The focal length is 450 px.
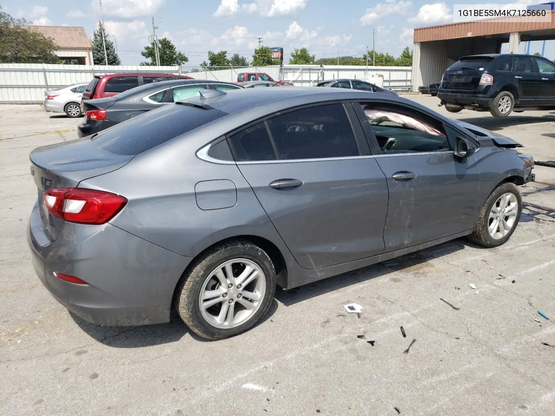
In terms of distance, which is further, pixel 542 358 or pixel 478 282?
pixel 478 282

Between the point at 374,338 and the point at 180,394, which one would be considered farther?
the point at 374,338

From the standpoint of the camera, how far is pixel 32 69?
28.5 meters

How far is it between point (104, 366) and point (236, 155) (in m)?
1.59

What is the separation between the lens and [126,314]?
273 centimetres

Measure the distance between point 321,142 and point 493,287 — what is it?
6.60 feet

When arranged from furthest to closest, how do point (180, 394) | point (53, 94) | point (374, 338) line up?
point (53, 94)
point (374, 338)
point (180, 394)

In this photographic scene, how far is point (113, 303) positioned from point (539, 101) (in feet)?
47.0

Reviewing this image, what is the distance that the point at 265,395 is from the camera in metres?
2.57

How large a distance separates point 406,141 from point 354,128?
779 millimetres

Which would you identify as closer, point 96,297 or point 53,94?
point 96,297

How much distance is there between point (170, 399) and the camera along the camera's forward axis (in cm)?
253

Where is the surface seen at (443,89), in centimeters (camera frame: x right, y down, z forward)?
(501, -359, 1350)

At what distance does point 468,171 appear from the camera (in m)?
4.17

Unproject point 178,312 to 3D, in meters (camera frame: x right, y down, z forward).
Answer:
(-0.65, 0.69, 2.95)

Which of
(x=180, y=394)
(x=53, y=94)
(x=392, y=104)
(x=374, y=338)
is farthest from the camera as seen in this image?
(x=53, y=94)

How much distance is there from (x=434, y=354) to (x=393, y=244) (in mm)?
1073

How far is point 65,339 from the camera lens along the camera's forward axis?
10.2ft

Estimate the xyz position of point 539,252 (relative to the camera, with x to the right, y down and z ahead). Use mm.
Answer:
(2697, 462, 4613)

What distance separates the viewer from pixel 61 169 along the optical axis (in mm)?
2797

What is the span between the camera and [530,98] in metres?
13.2

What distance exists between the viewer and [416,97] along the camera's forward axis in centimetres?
2844

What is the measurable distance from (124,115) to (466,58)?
33.4ft
